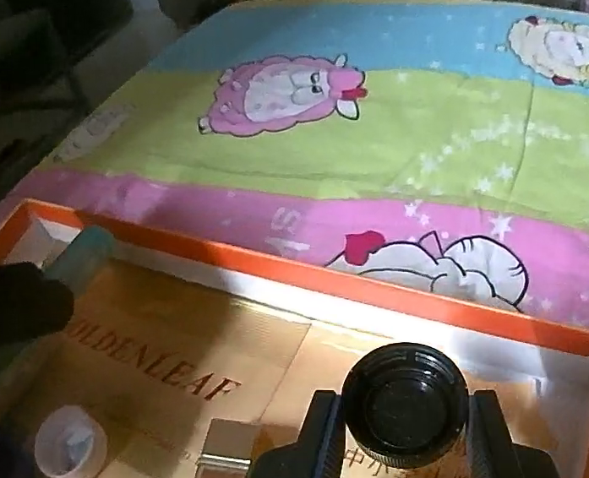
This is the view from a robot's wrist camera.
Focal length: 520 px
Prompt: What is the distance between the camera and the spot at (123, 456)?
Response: Maybe 18.1 centimetres.

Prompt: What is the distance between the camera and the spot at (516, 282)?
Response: Maybe 19.4 centimetres.

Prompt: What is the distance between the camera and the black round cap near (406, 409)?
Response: Maybe 11.5 centimetres.

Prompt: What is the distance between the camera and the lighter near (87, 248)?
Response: Maybe 19.7 centimetres.

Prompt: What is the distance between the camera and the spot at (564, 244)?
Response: Maybe 20.0 centimetres.

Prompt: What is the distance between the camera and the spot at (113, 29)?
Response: Maybe 265.4 centimetres.

